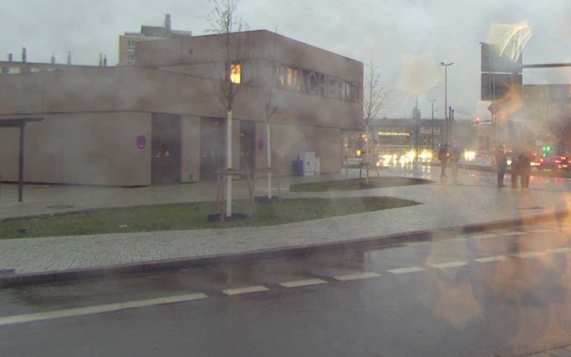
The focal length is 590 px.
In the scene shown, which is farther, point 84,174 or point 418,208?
point 84,174

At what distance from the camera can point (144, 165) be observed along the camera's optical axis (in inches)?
962

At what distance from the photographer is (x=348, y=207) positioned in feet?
48.2

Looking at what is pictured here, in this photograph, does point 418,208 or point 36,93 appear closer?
point 418,208

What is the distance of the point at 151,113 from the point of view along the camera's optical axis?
78.7 feet

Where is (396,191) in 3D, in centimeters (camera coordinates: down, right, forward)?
(44, 378, 2007)

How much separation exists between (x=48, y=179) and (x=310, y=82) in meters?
15.7

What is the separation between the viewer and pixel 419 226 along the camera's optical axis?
1030cm

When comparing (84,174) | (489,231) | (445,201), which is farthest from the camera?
(84,174)

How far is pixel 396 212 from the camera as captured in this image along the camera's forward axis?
13224 mm

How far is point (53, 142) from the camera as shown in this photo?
2578 cm

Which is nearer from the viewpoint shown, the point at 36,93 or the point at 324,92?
the point at 36,93

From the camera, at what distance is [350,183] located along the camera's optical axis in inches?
986

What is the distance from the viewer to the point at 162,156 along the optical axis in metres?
24.5

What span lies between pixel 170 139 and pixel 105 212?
9.57m

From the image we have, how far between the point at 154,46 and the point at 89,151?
39.2ft

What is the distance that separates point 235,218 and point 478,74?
16.7 metres

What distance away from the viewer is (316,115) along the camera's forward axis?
36.5 meters

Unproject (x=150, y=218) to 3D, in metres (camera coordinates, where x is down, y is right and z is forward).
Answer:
(0.84, -2.94, 13.75)

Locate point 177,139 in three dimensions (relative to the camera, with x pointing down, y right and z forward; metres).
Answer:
(-1.65, -4.56, 26.19)

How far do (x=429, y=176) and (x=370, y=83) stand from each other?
19.1ft

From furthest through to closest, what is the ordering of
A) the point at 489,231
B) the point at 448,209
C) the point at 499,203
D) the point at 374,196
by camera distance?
the point at 374,196
the point at 499,203
the point at 448,209
the point at 489,231

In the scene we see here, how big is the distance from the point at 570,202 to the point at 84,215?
482 inches
